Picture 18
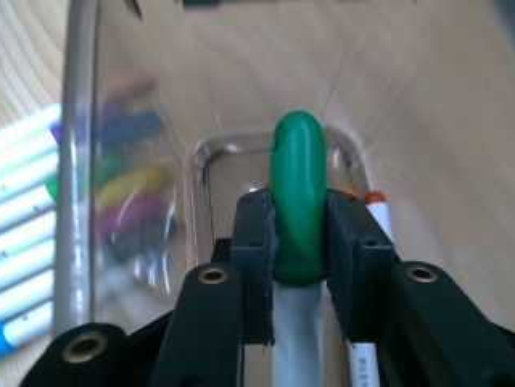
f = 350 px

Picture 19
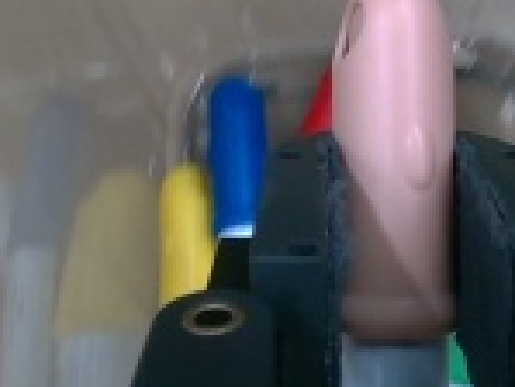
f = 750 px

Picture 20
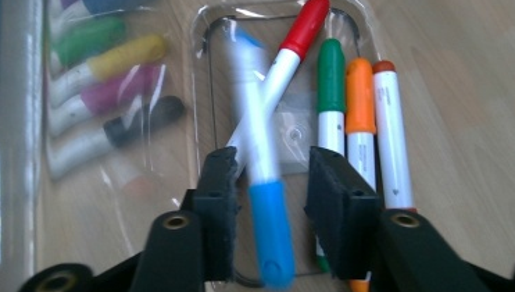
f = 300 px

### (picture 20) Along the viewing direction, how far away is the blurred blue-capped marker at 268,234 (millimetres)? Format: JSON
{"estimate_mm": 146}

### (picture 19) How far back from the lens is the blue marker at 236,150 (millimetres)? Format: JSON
{"estimate_mm": 205}

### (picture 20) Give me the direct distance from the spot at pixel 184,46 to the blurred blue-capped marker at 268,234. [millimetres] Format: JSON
{"estimate_mm": 132}

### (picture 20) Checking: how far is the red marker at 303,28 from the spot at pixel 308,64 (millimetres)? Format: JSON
{"estimate_mm": 23}

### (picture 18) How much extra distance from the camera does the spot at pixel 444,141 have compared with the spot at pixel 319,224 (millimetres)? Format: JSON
{"estimate_mm": 157}

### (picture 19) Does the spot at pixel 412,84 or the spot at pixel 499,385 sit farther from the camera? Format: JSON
{"estimate": "spot at pixel 412,84"}

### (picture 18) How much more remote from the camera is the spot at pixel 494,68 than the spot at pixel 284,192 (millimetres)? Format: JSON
{"estimate_mm": 35}

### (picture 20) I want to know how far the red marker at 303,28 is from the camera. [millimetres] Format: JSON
{"estimate_mm": 186}

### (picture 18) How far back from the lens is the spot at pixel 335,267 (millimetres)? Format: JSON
{"estimate_mm": 87}

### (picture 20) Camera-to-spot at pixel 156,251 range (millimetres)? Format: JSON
{"estimate_mm": 60}

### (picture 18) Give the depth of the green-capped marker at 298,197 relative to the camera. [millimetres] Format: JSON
{"estimate_mm": 99}

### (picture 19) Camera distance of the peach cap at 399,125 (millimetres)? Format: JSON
{"estimate_mm": 101}

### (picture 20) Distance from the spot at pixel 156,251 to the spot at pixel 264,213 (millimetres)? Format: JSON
{"estimate_mm": 94}

